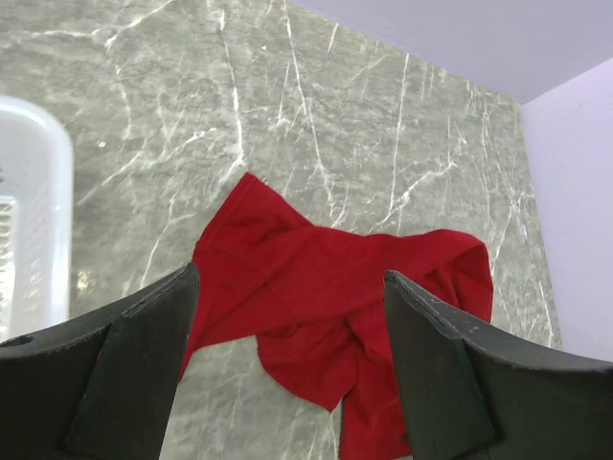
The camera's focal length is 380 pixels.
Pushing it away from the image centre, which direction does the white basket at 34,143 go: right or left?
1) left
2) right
1
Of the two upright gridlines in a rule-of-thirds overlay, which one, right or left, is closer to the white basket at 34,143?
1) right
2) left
2
